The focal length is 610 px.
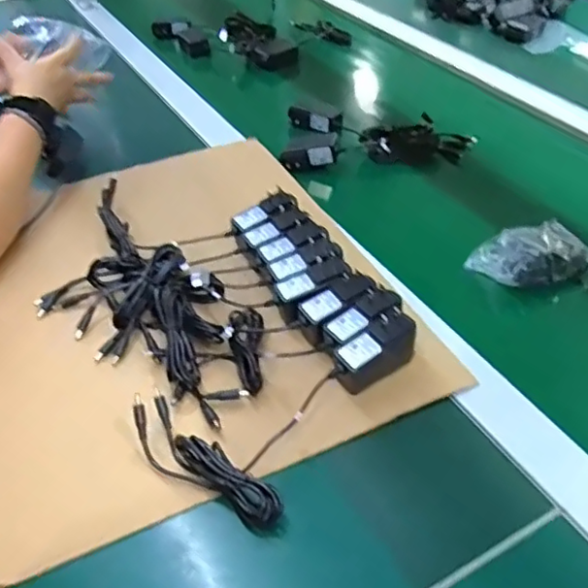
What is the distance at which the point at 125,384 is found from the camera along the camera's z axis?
51.3cm

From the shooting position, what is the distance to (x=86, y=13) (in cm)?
129.3

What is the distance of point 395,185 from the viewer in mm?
826

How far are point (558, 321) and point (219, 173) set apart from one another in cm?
74.2

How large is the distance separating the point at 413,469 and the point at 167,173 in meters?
0.49

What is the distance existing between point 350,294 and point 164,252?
19.3 centimetres

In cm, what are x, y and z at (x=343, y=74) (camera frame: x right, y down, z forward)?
(8.5, -38.1, 107.7)

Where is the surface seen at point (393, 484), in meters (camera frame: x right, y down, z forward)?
(0.073, 0.140, 0.445)

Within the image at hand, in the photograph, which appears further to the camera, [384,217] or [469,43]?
[469,43]

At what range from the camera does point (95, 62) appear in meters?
0.81

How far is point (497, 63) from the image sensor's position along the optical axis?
1.13 m

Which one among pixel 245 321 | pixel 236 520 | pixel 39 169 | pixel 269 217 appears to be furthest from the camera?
pixel 39 169

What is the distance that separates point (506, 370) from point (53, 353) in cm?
92.4

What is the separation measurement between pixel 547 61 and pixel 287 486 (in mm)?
945

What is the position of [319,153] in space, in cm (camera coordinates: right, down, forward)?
(3.2, -17.6, 77.6)

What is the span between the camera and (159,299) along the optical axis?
528 millimetres

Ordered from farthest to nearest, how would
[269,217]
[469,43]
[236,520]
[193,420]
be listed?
[469,43]
[269,217]
[193,420]
[236,520]

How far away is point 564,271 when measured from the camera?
1.996 ft

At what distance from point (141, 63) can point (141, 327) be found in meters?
0.96

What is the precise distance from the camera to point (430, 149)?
81.8cm

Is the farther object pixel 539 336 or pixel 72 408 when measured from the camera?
pixel 539 336

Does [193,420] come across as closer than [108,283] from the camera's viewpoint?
Yes

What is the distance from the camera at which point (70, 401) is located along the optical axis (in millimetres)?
501
